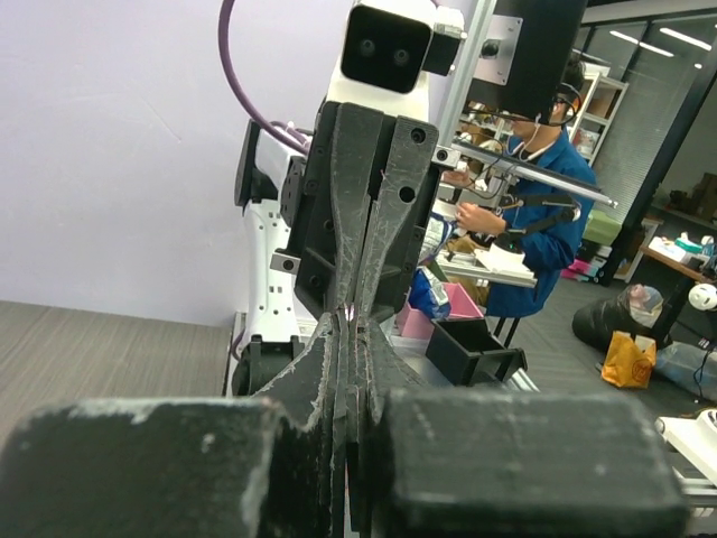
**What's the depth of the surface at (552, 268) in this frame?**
55.0 in

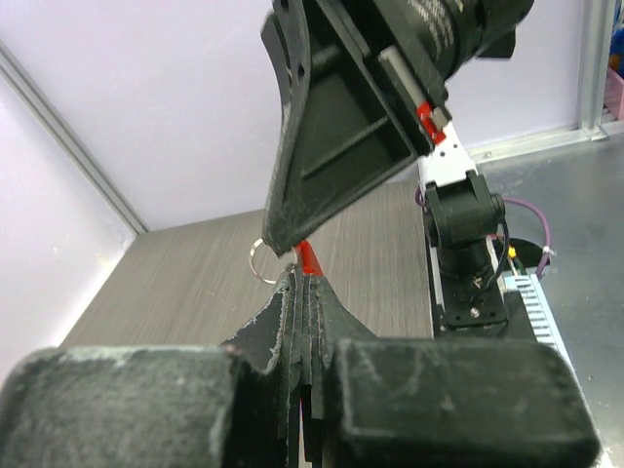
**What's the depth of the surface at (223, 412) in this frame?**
1.3 in

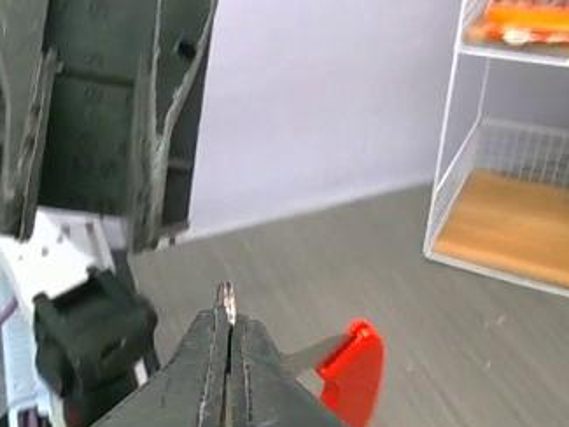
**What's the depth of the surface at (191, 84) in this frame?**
9.1 in

